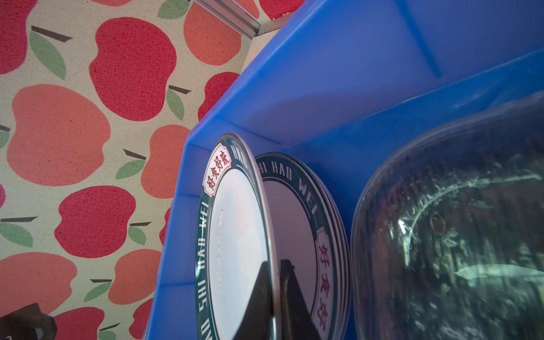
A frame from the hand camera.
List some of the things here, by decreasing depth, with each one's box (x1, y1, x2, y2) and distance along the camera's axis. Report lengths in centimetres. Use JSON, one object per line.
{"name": "blue plastic bin", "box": [148, 0, 544, 340], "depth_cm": 12.6}
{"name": "clear glass container", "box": [352, 93, 544, 340], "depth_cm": 9.1}

